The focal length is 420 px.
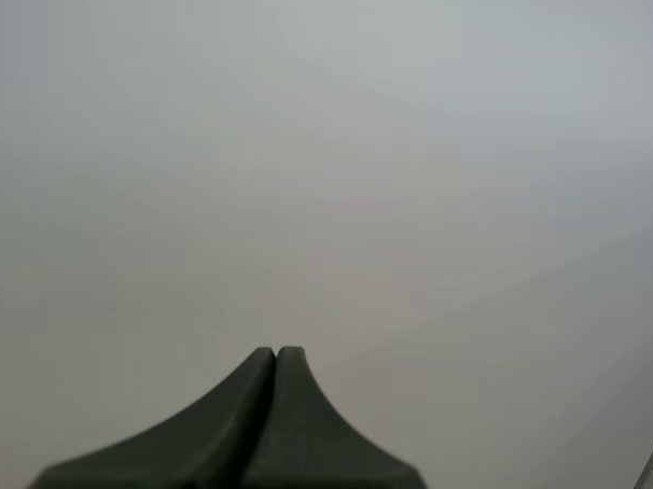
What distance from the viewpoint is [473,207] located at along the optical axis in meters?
0.352

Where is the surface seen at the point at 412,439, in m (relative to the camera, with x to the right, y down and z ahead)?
(0.082, 0.188, 0.395)

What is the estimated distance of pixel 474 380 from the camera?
1.254ft

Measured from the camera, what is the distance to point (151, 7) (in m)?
0.305

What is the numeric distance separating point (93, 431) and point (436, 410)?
31.9 centimetres

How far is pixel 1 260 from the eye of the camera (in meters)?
0.337

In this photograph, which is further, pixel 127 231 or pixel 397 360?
pixel 397 360

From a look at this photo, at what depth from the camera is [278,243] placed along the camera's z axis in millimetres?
348

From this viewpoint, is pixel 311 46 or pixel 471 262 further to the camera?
pixel 471 262

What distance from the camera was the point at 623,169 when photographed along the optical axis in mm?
353

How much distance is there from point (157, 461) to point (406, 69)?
12.78 inches

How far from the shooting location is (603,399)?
1.268ft

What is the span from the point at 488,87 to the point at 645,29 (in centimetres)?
13.4

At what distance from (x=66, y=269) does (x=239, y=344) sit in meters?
0.156

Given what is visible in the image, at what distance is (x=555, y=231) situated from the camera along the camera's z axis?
0.359m

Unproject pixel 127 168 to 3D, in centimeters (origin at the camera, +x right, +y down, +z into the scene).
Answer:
(-15.6, -6.0, 32.7)

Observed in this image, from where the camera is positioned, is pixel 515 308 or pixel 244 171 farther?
pixel 515 308

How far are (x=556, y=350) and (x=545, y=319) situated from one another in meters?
0.033

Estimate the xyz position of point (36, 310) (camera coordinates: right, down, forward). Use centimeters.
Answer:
(-24.5, 5.6, 34.8)

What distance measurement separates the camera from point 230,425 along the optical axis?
6.8 centimetres

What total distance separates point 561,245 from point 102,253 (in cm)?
38.9
